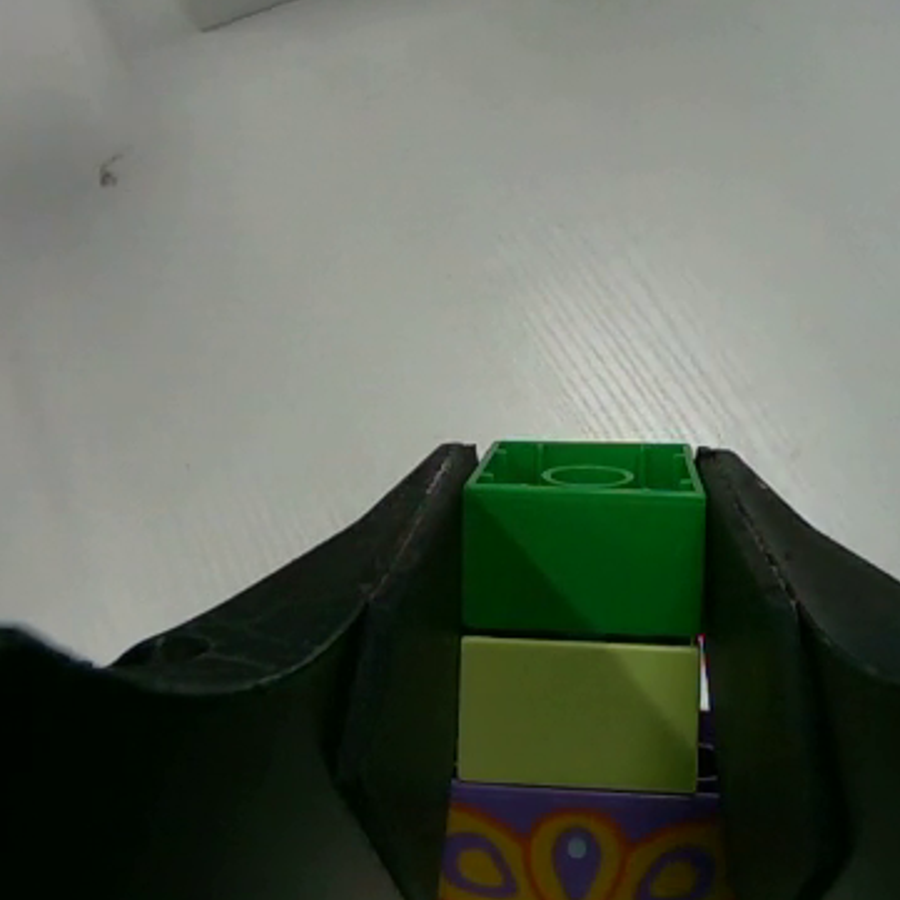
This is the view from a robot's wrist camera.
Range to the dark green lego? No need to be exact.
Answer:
around 12 centimetres
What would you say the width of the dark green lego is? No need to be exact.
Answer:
around 3 centimetres
